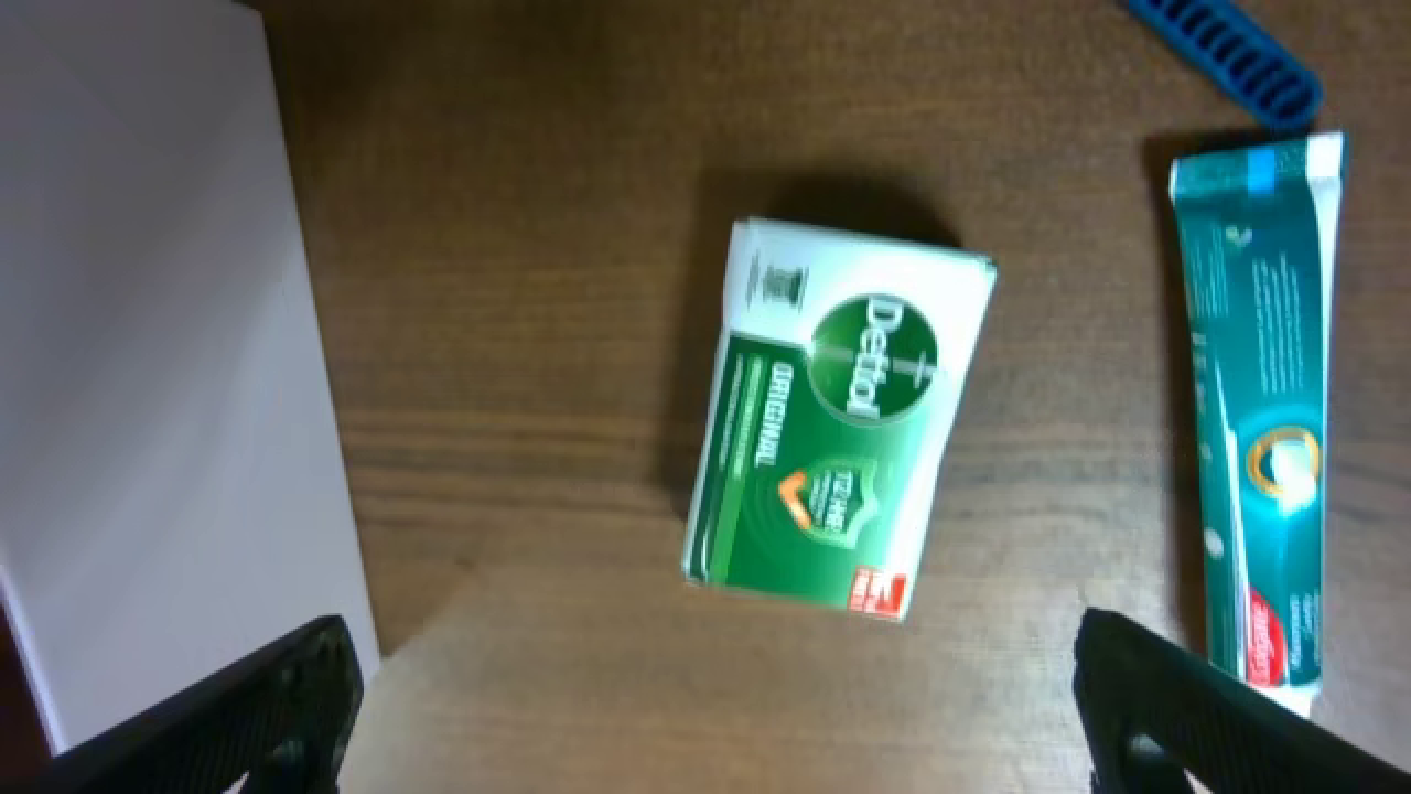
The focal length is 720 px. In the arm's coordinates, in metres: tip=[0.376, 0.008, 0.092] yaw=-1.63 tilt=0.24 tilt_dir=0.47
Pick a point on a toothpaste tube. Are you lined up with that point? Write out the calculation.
Toothpaste tube: at (1257, 197)
Going straight down, the gripper lands at: (740, 478)
Error right in the picture ~ 0.111 m
Error up in the picture ~ 0.064 m
Picture right, in the arm's axes = (cos(yaw), sin(yaw)) = (cos(-1.63), sin(-1.63)) = (-0.059, -0.998)
Picture up, in the arm's axes = (-sin(yaw), cos(yaw)) = (0.998, -0.059)
Move = error right * picture right + error up * picture up = 0.111 * (-0.059, -0.998) + 0.064 * (0.998, -0.059) = (0.057, -0.115) m
Goal = tip + move = (0.376, 0.008) + (0.057, -0.115) = (0.433, -0.107) m
Distance to move = sqrt(0.057**2 + (-0.115)**2) = 0.128 m
Lined up (within 0.02 m)? 0.128 >= 0.02, so no
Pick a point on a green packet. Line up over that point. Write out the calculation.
Green packet: at (854, 307)
Going straight down, the gripper lands at: (740, 478)
Error right in the picture ~ 0.025 m
Error up in the picture ~ 0.040 m
Picture right, in the arm's axes = (cos(yaw), sin(yaw)) = (cos(-1.63), sin(-1.63)) = (-0.059, -0.998)
Picture up, in the arm's axes = (-sin(yaw), cos(yaw)) = (0.998, -0.059)
Move = error right * picture right + error up * picture up = 0.025 * (-0.059, -0.998) + 0.040 * (0.998, -0.059) = (0.038, -0.027) m
Goal = tip + move = (0.376, 0.008) + (0.038, -0.027) = (0.414, -0.019) m
Distance to move = sqrt(0.038**2 + (-0.027)**2) = 0.047 m
Lined up before moving (within 0.02 m)? 0.047 >= 0.02, so no
